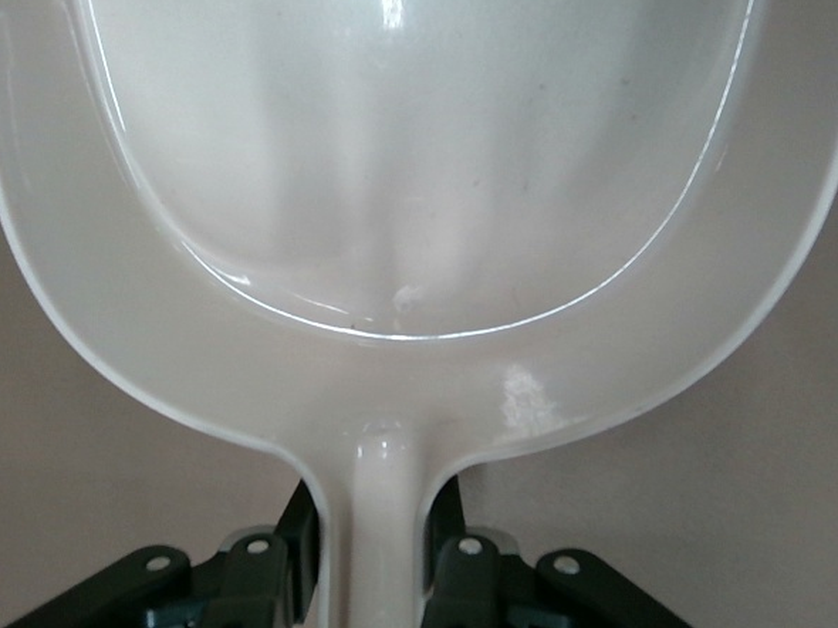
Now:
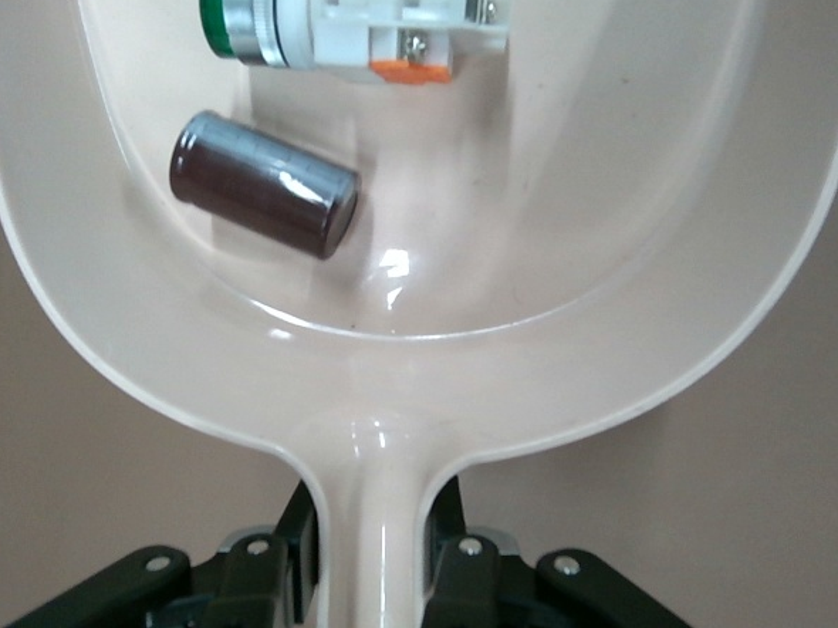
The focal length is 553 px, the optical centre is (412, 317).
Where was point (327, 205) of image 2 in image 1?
moved
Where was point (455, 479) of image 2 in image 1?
on the gripper
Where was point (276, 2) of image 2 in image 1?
out of view
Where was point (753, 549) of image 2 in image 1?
[624, 483]
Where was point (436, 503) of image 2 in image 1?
on the gripper
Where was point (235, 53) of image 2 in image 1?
out of view
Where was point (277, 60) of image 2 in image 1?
out of view
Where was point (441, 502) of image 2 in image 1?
on the gripper
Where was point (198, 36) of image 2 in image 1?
out of view
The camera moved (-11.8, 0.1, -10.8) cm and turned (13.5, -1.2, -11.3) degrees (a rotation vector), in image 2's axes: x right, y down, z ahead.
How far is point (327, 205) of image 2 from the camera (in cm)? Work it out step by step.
Same point in image 1: it moved, so can't triangulate
Estimated depth ~ 18.0 cm
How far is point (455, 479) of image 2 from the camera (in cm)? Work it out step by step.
Same point in image 1: it moves with the camera, so can't triangulate
Estimated depth ~ 15.4 cm
